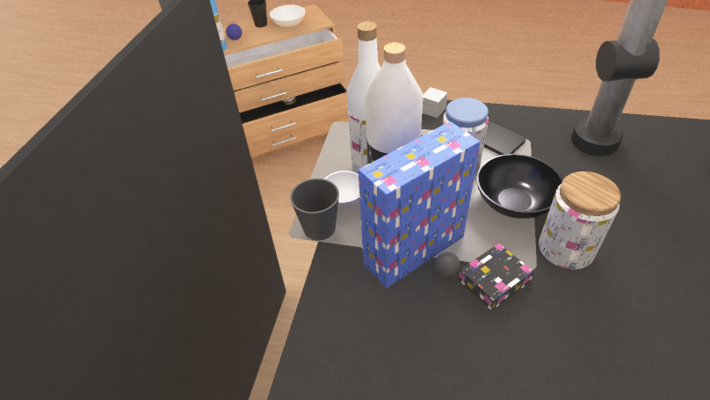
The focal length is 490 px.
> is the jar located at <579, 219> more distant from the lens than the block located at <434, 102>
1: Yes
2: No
2
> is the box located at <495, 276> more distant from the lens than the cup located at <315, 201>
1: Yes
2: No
2
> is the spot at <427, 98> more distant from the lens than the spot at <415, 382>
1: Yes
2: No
1
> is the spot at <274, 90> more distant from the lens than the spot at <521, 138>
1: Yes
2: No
1
